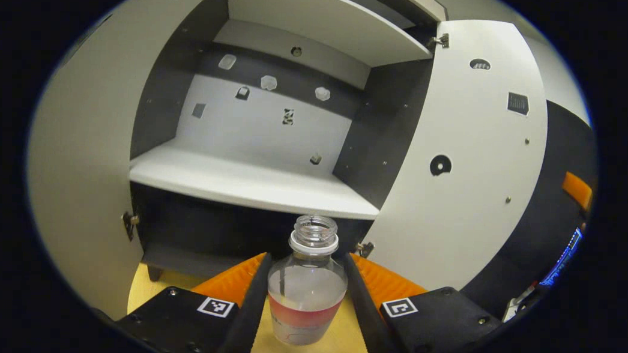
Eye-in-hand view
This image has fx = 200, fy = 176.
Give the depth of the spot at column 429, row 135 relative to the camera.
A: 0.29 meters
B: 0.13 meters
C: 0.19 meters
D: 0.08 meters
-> A
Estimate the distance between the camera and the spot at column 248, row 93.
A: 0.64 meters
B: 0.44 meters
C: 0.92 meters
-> B
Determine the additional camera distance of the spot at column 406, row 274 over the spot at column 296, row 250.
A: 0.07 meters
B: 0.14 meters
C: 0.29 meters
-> B
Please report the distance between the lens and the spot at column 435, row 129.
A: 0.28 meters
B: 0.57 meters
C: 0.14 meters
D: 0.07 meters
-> A
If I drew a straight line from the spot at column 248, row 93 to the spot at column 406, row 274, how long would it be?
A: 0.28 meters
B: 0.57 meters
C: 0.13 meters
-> B
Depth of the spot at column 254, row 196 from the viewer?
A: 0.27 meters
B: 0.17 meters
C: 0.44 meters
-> A
